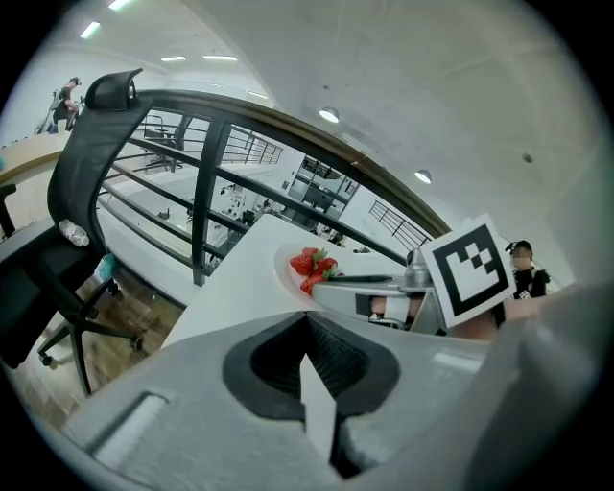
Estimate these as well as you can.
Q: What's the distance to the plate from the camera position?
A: approx. 208 mm
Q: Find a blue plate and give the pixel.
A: I can't answer that: there isn't a blue plate in the photo.
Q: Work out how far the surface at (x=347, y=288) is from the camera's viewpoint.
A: approx. 136 mm
